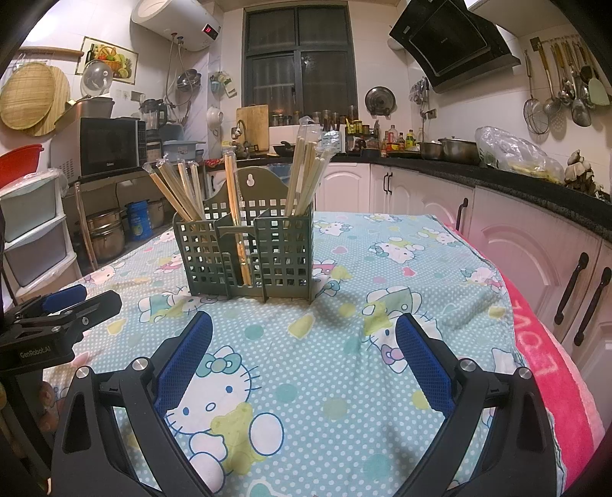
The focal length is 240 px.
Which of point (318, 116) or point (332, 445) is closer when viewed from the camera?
point (332, 445)

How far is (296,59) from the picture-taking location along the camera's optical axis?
5.889ft

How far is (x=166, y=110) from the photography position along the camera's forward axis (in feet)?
3.40

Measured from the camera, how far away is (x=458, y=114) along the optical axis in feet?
3.58

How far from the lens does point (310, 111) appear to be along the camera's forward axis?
198.6 cm

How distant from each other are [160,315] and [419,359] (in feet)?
0.95

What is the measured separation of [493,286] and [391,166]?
3.429 ft

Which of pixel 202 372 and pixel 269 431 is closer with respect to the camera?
pixel 269 431

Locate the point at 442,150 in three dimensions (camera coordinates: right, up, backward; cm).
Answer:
(51.5, 37.5, -70.6)

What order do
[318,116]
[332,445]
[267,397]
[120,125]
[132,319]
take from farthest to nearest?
[318,116]
[120,125]
[132,319]
[267,397]
[332,445]

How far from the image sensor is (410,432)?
0.379 ft

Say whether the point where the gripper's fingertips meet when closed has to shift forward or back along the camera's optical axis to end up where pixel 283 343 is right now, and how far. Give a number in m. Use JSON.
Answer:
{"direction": "forward", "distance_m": 0.085}

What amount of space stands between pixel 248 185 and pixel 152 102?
4.135ft

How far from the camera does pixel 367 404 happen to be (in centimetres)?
14.6

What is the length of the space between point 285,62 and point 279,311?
2567 mm

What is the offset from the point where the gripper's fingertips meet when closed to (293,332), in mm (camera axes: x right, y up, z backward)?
(-12, -46, -99)

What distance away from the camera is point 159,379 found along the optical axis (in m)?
0.06

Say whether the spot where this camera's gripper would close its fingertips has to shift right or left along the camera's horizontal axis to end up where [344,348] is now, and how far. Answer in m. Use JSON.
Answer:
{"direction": "right", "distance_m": 0.037}

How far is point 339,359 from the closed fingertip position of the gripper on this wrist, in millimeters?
94

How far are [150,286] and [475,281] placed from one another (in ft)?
1.66

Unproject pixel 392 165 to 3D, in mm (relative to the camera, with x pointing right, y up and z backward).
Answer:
(465, 450, -1115)

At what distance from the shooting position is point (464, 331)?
20.2 centimetres

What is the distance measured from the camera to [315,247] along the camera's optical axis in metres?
0.44

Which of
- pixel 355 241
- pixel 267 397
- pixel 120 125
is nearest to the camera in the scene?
pixel 267 397

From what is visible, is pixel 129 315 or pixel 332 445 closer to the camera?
pixel 332 445

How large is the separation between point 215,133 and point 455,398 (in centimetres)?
233.7

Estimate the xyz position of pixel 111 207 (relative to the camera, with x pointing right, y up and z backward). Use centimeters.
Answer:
(-116.8, 26.8, -105.4)
